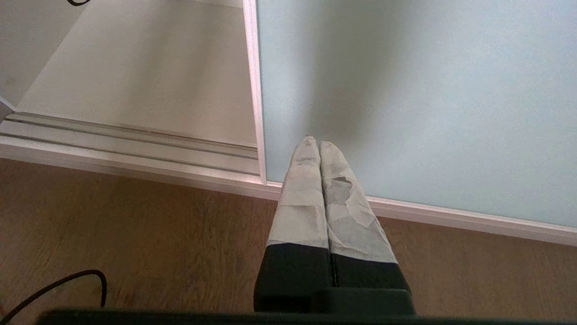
(1) Under 33 cm from the camera, point (529, 294)? Yes or no?
Solution: No
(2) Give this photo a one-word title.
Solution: Closet
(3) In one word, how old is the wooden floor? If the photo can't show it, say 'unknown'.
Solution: Unknown
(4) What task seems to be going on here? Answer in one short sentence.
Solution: You seem to be opening or closing a sliding door.
